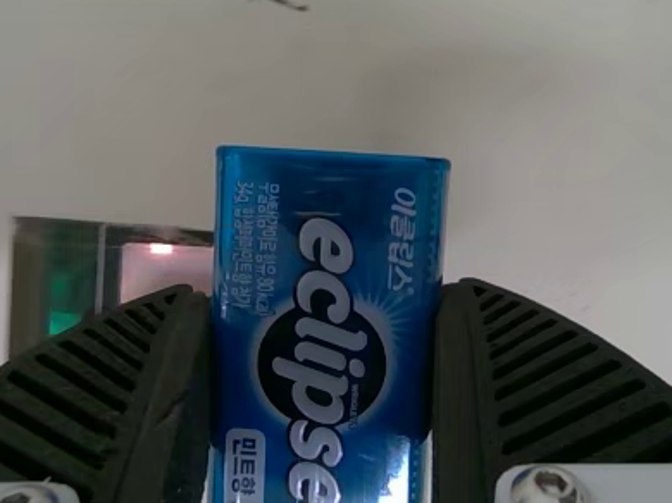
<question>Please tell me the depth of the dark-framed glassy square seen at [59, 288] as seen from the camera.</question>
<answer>16.0 centimetres</answer>
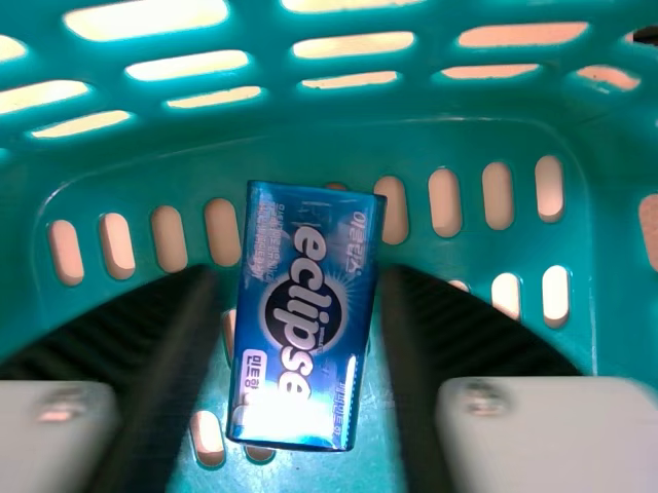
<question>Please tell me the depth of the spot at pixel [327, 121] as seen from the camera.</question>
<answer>12.6 centimetres</answer>
